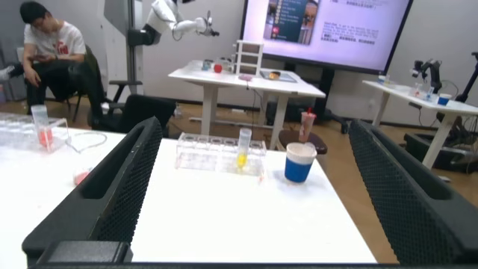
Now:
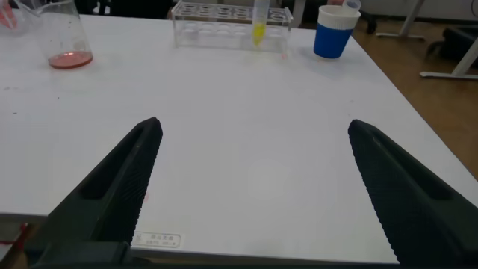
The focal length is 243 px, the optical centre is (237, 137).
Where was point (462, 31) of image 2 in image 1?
[419, 137]
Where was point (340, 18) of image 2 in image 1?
[302, 157]
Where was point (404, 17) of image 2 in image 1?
[371, 121]
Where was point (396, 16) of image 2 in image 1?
[364, 119]
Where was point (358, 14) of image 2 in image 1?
[315, 153]
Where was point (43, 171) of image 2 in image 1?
out of view
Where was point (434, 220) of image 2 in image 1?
on the gripper
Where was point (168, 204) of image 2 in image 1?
out of view
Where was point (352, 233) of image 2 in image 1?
out of view
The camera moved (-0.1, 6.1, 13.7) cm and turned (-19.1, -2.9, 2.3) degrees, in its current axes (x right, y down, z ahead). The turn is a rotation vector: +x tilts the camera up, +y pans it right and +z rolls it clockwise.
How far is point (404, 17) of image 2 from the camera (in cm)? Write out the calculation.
Same point in image 1: (371, 121)
Lens distortion: small
Without the rotation = (371, 121) rotated by (19.1, 2.9, -2.3) degrees = (398, 26)
Parallax in y = 26 - 17 = 9 px, too small to triangulate
Depth ~ 320.9 cm
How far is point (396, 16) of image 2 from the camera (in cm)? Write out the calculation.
Same point in image 1: (364, 119)
Lens distortion: small
Without the rotation = (364, 119) rotated by (19.1, 2.9, -2.3) degrees = (390, 24)
Parallax in y = 24 - 16 = 8 px, too small to triangulate
Depth ~ 320.2 cm
